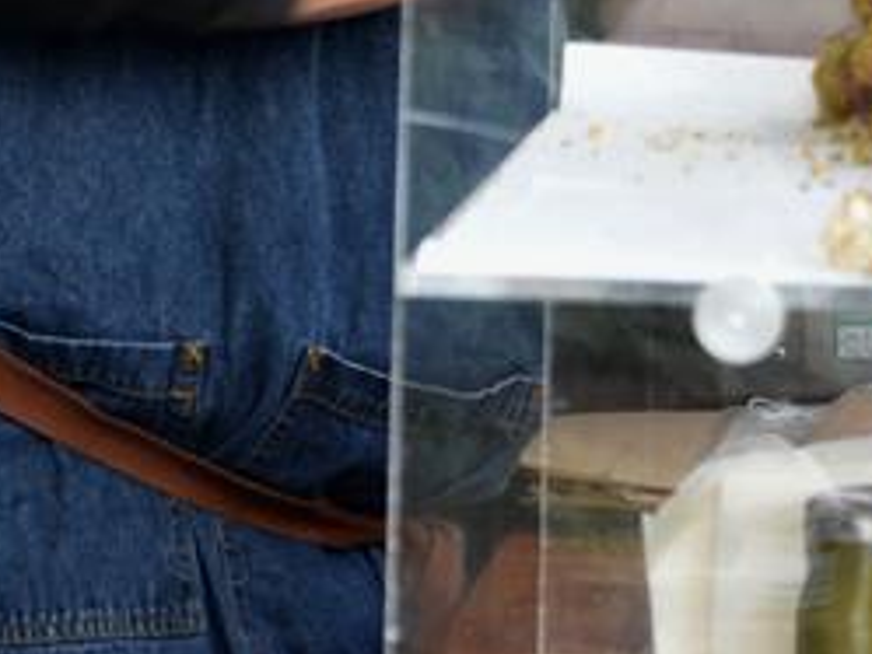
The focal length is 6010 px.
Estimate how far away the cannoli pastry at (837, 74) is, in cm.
174.1
